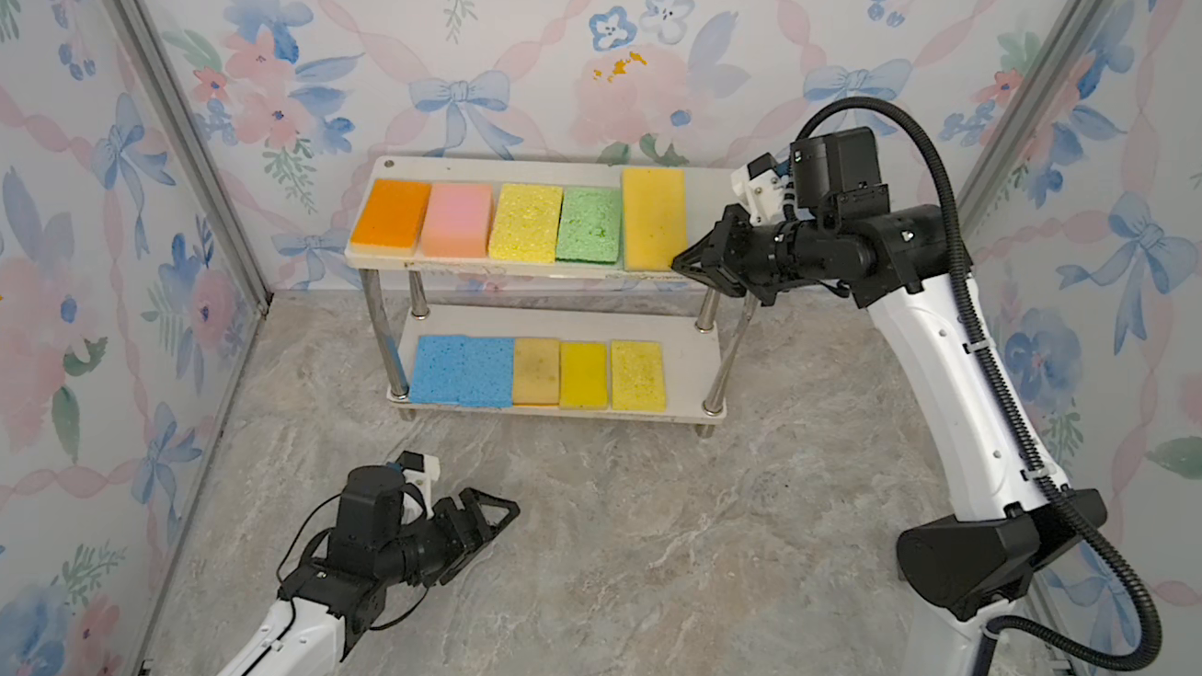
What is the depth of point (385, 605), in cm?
66.5
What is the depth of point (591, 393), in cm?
99.5
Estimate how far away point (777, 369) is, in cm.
113.5
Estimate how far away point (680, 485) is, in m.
0.996
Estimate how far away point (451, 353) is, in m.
1.045
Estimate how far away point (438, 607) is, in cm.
88.4
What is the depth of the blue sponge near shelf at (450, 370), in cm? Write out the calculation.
Actual span ~ 11.7 cm
Edge pixels: (411, 370), (489, 370)
Apparent span = 489 - 411 = 78 px
Focal length ~ 690 px
Depth = focal length * actual span / apparent span = 690 * 11.7 / 78 = 103.5 cm
